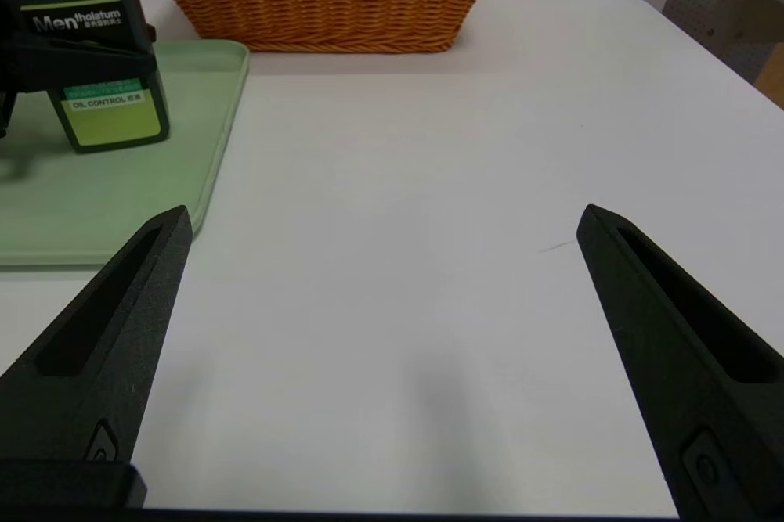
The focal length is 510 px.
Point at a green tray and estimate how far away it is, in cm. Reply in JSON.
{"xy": [9, 202], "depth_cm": 29.5}
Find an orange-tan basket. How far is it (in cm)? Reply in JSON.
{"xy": [277, 4], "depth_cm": 40.6}
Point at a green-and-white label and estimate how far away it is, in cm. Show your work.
Pixel: (110, 94)
Edges: (67, 100), (143, 90)
Size in pixels = √((143 - 67)² + (100 - 90)²) = 77 px
True size ≈ 4.5 cm
Depth = focal length · true size / size in pixels = 510 · 4.5 / 77 = 29.8 cm
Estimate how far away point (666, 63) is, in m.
0.427
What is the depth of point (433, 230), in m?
0.277
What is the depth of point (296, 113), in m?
0.372
